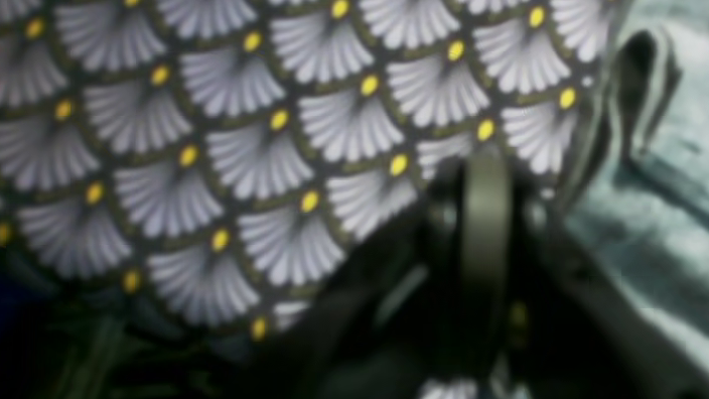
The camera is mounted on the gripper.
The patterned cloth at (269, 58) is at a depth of 180 mm.
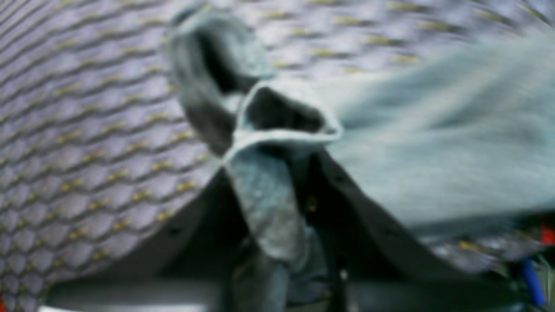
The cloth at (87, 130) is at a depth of 202 mm.
